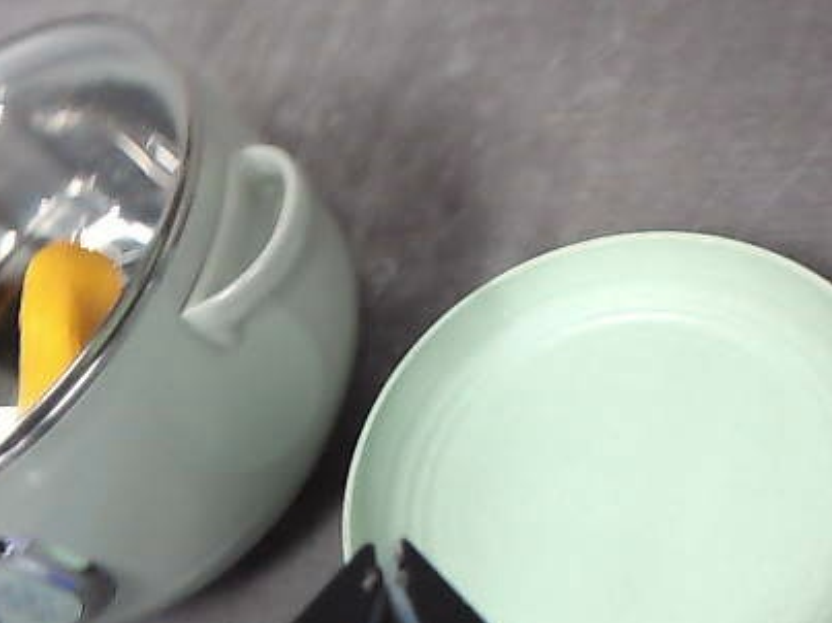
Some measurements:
Input: In a straight line, how far is the plate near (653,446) from the fingertips?
Output: 22.5 cm.
